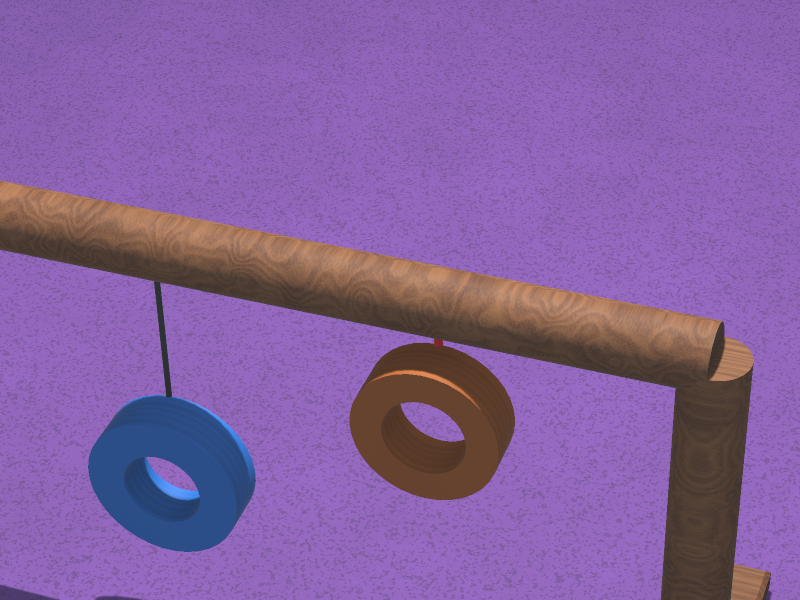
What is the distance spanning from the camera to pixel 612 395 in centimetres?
99.5

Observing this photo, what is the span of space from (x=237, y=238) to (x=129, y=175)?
394 mm

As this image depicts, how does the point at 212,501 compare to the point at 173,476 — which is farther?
the point at 173,476

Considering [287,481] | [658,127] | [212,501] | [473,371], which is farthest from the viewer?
[658,127]

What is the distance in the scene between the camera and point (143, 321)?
1.05 meters

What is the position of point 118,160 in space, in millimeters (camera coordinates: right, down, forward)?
(-151, -75, 1166)

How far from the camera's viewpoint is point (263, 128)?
1.19 m

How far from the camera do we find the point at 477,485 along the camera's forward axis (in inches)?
30.57

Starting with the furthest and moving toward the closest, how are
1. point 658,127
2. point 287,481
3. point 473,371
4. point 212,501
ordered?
1. point 658,127
2. point 287,481
3. point 212,501
4. point 473,371

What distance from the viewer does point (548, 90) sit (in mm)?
1216

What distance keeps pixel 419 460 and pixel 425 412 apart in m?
0.20

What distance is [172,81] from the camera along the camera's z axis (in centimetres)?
123.2

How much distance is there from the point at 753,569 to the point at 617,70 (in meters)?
0.42

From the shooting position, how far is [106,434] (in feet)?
2.72

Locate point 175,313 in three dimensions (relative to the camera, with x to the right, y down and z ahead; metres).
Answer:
(-0.109, 0.007, 1.053)

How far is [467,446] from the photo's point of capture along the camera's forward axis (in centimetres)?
76.8

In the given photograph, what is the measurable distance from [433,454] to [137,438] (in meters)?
0.12

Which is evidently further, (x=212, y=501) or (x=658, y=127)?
(x=658, y=127)

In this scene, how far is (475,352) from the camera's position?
40.29 inches

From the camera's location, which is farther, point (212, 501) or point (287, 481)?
point (287, 481)

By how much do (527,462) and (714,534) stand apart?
20.4 cm

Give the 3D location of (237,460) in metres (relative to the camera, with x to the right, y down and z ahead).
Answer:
(-0.062, 0.061, 0.828)

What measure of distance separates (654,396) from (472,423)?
0.25 m
